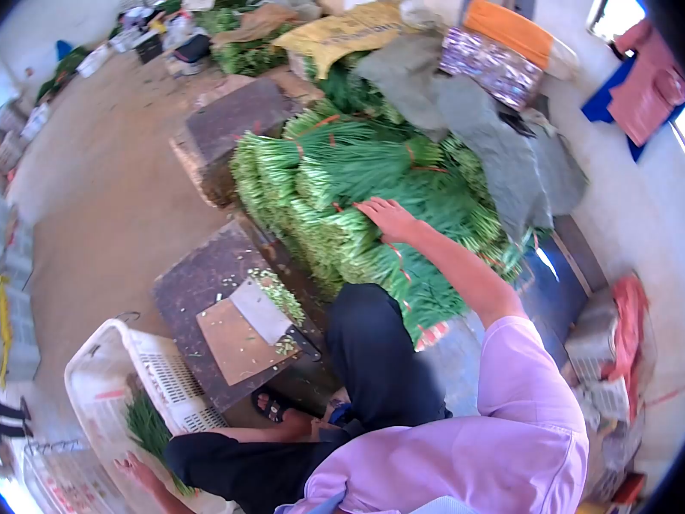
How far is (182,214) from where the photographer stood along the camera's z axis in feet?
3.544

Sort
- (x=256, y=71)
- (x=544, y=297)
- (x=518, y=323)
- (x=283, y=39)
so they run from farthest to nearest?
(x=256, y=71), (x=544, y=297), (x=283, y=39), (x=518, y=323)

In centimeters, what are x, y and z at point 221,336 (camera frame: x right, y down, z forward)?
(-32.1, 21.4, 62.6)

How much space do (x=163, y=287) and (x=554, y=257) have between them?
1690 mm

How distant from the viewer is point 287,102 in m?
0.898

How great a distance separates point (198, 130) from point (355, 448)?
3.816 feet

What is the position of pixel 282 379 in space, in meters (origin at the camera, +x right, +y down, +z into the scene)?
(-0.207, 0.433, 0.839)

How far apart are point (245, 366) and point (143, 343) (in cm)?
37.2

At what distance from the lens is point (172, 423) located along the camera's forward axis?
1.576 feet

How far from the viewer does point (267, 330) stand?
630 millimetres

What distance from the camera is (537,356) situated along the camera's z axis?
23.7cm

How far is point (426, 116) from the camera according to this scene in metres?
0.725

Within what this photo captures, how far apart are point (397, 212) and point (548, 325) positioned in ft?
3.168

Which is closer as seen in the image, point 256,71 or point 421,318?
point 421,318

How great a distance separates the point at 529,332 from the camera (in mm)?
285

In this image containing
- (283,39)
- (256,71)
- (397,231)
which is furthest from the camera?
(256,71)

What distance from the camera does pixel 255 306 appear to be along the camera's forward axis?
0.649 metres

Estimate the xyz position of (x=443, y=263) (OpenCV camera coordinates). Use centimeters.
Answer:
(19.5, 1.3, 47.9)

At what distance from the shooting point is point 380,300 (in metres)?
0.477

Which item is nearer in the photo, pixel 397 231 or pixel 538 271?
pixel 397 231

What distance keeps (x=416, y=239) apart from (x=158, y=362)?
827mm

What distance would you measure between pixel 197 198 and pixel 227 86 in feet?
2.697

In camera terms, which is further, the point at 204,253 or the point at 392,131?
the point at 392,131
